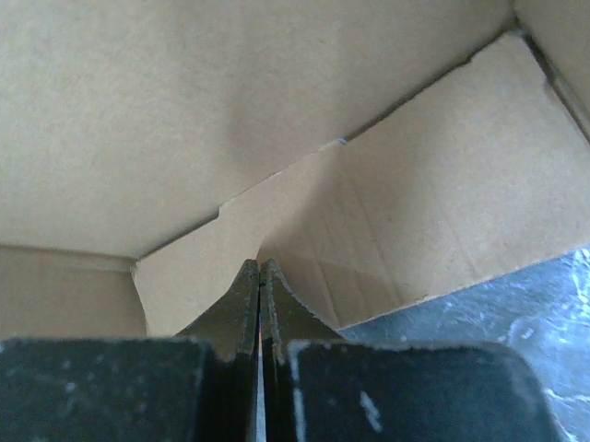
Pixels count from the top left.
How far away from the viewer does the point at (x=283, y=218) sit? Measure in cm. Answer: 14.4cm
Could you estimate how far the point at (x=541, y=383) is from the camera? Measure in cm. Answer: 11.1cm
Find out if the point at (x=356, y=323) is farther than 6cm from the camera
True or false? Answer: true
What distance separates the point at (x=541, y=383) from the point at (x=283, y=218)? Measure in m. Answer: 0.089m
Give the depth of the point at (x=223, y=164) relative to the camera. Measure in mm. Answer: 131mm
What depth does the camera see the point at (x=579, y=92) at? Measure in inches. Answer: 4.0in
